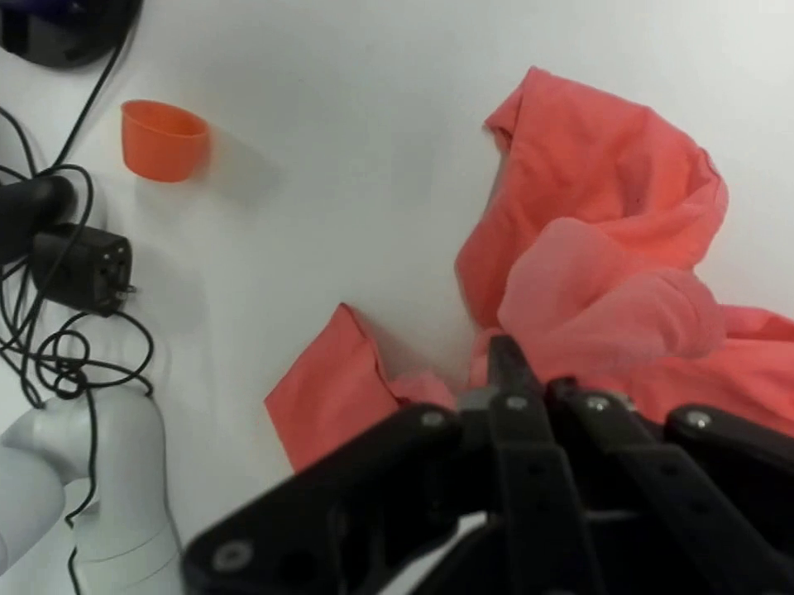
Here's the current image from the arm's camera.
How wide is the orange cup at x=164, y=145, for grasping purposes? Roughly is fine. 6 centimeters
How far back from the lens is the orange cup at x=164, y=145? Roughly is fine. 42 centimeters
